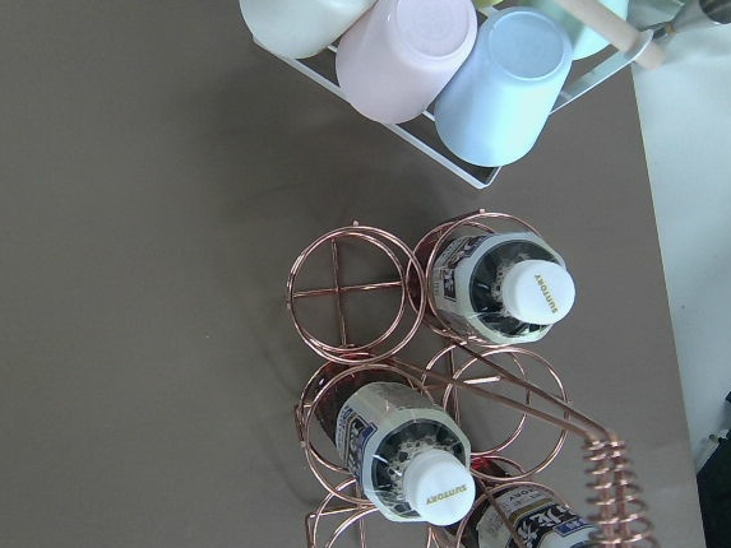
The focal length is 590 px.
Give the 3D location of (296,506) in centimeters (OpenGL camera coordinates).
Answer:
(-5.5, -18.7, -47.5)

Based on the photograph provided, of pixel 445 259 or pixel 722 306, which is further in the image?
pixel 722 306

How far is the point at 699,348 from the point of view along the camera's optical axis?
62.7 cm

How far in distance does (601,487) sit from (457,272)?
0.411 feet

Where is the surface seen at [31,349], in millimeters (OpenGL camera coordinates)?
(-254, -58, -445)

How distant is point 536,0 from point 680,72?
343 mm

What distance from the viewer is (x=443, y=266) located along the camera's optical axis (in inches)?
14.07

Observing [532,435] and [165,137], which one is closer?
[165,137]

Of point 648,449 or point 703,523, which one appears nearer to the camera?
point 648,449

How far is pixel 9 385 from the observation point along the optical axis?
44.3 cm

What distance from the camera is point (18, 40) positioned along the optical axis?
0.446m

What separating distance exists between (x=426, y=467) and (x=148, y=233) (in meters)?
0.294

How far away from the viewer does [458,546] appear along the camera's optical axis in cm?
40.7

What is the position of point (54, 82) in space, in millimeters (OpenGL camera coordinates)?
(-240, 148, -450)

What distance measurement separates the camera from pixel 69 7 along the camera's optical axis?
452 millimetres

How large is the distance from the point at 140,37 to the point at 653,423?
0.533 metres

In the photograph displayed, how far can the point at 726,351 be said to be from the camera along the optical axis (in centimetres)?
63.1

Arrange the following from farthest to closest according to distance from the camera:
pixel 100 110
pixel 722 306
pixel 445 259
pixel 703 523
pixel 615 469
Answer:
1. pixel 722 306
2. pixel 703 523
3. pixel 100 110
4. pixel 445 259
5. pixel 615 469

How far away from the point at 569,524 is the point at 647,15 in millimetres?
515

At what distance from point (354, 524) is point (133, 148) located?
0.348m

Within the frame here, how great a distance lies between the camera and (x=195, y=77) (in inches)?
18.36

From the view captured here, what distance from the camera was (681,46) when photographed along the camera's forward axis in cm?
63.7

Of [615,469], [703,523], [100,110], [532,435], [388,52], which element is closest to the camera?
[615,469]
